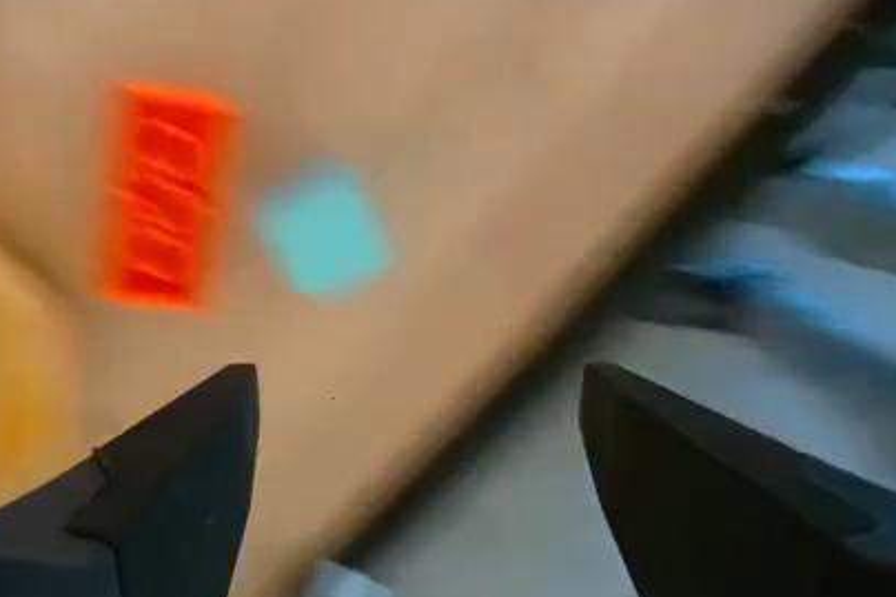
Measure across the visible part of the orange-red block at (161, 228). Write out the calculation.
Real size ≈ 6.5 cm
Edge pixels: (154, 305), (176, 86)
Size in pixels = √((176 - 154)² + (305 - 86)²) = 220 px
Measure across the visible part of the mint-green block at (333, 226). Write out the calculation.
Real size ≈ 3.5 cm
Edge pixels: (273, 262), (371, 205)
Size in pixels = √((371 - 273)² + (262 - 205)²) = 113 px
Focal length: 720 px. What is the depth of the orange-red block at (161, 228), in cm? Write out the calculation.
Depth = focal length · real size / size in pixels = 720 · 6.5 / 220 = 21.3 cm
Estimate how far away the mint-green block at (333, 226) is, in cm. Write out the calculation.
Depth = focal length · real size / size in pixels = 720 · 3.5 / 113 = 22.3 cm
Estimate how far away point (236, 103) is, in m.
0.221
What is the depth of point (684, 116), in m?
0.251
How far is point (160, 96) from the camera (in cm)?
19.8
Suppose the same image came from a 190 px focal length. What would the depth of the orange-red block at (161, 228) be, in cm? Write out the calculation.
Depth = focal length · real size / size in pixels = 190 · 6.5 / 220 = 5.6 cm
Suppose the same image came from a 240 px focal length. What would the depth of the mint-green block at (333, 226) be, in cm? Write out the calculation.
Depth = focal length · real size / size in pixels = 240 · 3.5 / 113 = 7.4 cm
